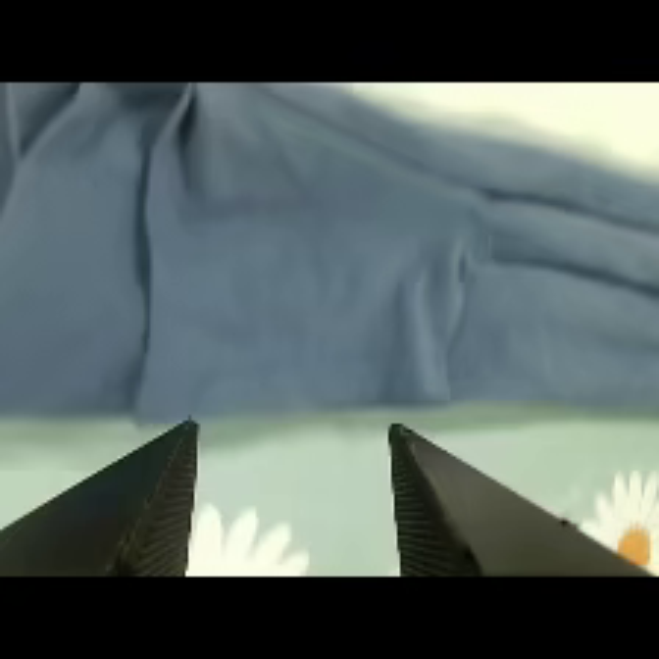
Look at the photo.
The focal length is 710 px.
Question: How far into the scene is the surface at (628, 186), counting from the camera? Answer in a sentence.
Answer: The surface at (628, 186) has a depth from the camera of 46.4 cm.

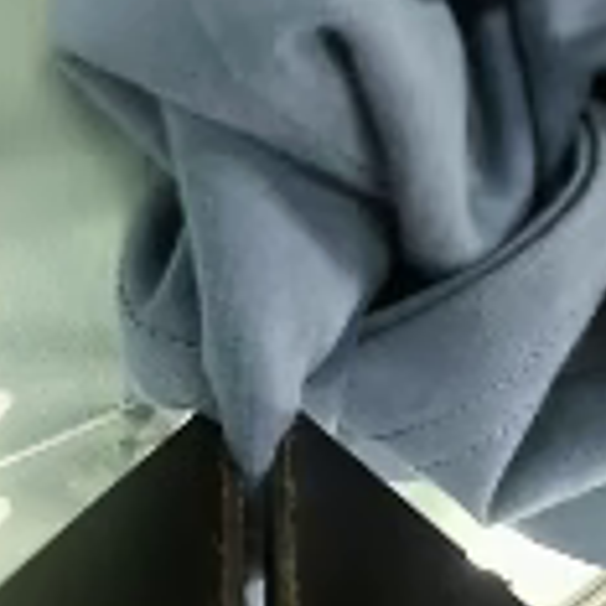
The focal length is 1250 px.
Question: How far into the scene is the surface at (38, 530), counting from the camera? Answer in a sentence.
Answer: The surface at (38, 530) has a depth from the camera of 20.2 cm.

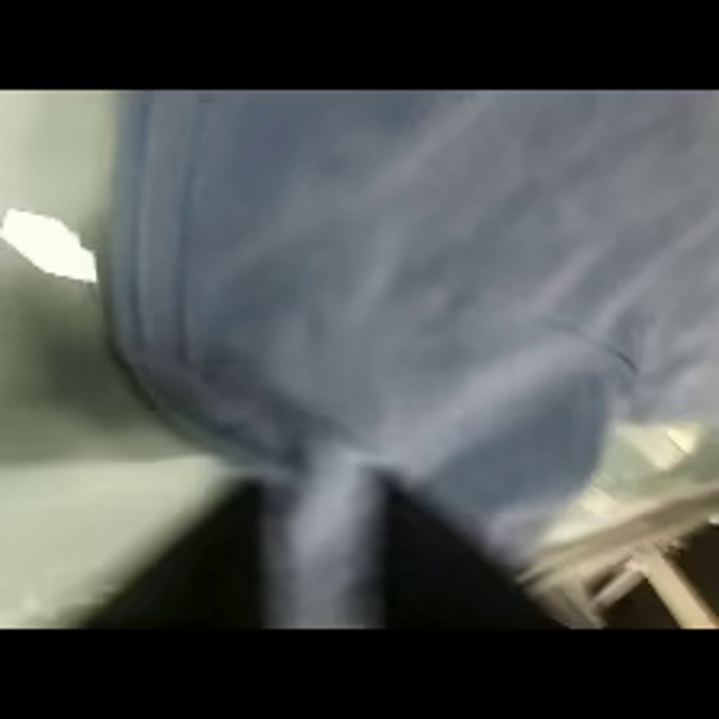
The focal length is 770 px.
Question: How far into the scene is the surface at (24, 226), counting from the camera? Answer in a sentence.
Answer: The surface at (24, 226) has a depth from the camera of 10.0 cm.

